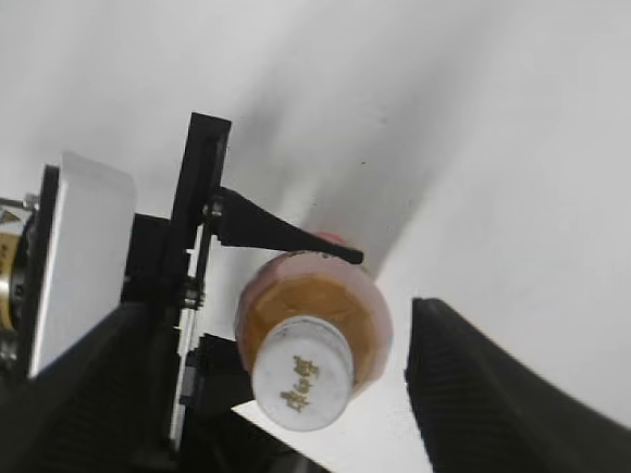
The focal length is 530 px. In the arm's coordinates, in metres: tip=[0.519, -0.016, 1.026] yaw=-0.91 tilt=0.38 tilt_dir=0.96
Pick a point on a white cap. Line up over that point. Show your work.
White cap: at (302, 365)
Where the gripper would land: (300, 283)
Error right in the picture ≈ 0.004 m
Error up in the picture ≈ -0.017 m
Picture right, in the arm's axes = (cos(yaw), sin(yaw)) = (cos(-0.91), sin(-0.91)) = (0.614, -0.790)
Picture up, in the arm's axes = (-sin(yaw), cos(yaw)) = (0.790, 0.614)
Move = error right × picture right + error up × picture up = 0.004 × (0.614, -0.790) + (-0.017) × (0.790, 0.614) = (-0.011, -0.014) m
New position = tip + move = (0.519, -0.016) + (-0.011, -0.014) = (0.508, -0.030) m
Length of the move = √((-0.011)² + (-0.014)²) = 0.018 m
Lined up before the move (within 0.02 m)? 0.018 < 0.02, so yes
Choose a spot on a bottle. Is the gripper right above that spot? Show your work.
Bottle: at (312, 324)
Where the gripper would land: (300, 283)
Error right in the picture ≈ 0.006 m
Error up in the picture ≈ -0.007 m
Picture right, in the arm's axes = (cos(yaw), sin(yaw)) = (cos(-0.91), sin(-0.91)) = (0.614, -0.790)
Picture up, in the arm's axes = (-sin(yaw), cos(yaw)) = (0.790, 0.614)
Move = error right × picture right + error up × picture up = 0.006 × (0.614, -0.790) + (-0.007) × (0.790, 0.614) = (-0.002, -0.009) m
New position = tip + move = (0.519, -0.016) + (-0.002, -0.009) = (0.517, -0.025) m
Length of the move = √((-0.002)² + (-0.009)²) = 0.009 m
Lined up (within 0.02 m)? 0.009 < 0.02, so yes
